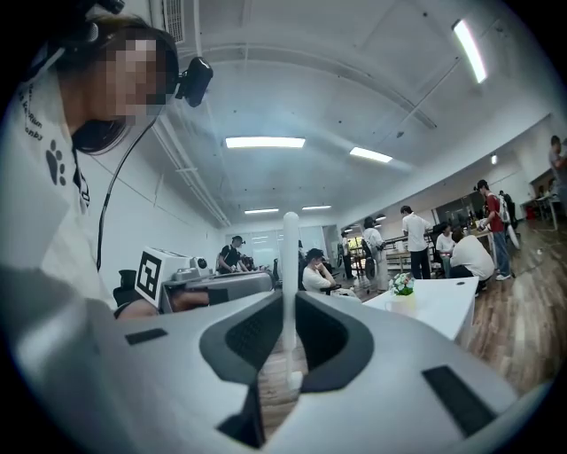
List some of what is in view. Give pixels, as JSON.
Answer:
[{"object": "cup", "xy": [404, 302]}, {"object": "toothbrush", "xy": [291, 266]}]

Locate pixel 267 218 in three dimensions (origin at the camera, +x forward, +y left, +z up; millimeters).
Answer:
(5709, 765, 274)

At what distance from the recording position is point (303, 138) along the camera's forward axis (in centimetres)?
188.1

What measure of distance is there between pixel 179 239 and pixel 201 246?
1.05m

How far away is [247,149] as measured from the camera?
2.92 metres

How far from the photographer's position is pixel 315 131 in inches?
103.88

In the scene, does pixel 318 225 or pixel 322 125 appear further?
pixel 318 225

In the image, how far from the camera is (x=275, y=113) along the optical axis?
209.9 cm

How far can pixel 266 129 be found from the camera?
8.068 feet

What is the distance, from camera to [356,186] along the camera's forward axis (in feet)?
16.96

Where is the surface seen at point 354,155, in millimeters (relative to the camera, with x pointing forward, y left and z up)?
(3490, -2064, 2075)

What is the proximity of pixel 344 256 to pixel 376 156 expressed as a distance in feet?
10.77

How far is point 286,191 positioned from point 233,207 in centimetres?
236.6

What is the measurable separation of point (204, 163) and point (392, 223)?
8.01 m

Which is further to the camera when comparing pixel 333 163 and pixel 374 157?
pixel 333 163

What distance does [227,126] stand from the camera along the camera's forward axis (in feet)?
7.18

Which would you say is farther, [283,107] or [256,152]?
[256,152]

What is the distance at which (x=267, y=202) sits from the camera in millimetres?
5732
